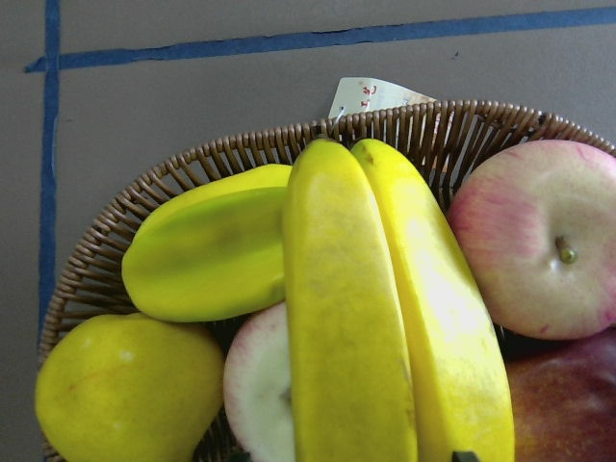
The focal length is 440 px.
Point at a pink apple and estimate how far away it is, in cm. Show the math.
Pixel: (531, 216)
Edges: (531, 141), (531, 336)
Size in the image = 336 - 141 = 195 px
Physical size ≈ 7.7 cm
Depth = focal length × physical size / size in the image = 440 × 7.7 / 195 = 17.4 cm
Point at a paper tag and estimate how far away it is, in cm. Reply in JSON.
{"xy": [358, 93], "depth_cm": 25.4}
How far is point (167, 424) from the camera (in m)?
0.172
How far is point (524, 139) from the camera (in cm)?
21.9
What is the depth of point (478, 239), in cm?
17.2
